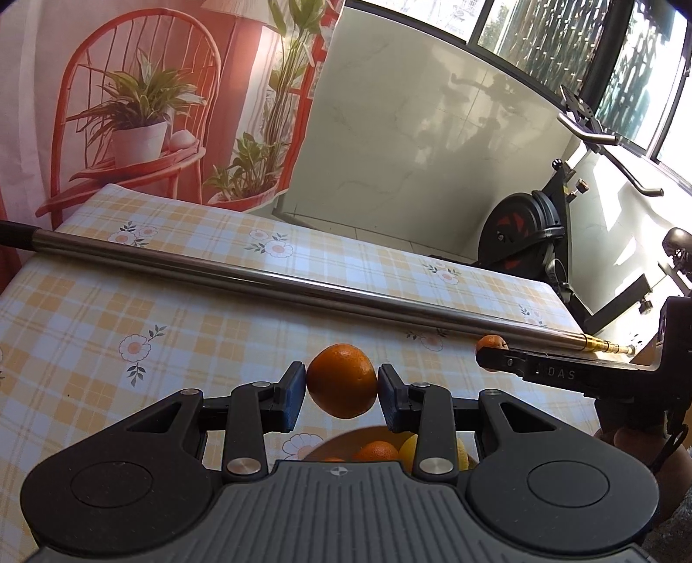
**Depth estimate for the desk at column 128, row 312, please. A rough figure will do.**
271mm

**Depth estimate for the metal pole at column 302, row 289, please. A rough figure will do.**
347mm

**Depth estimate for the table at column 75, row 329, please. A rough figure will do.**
231mm

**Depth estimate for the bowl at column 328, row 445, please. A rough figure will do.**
215mm

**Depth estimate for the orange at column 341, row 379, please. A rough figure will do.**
131mm

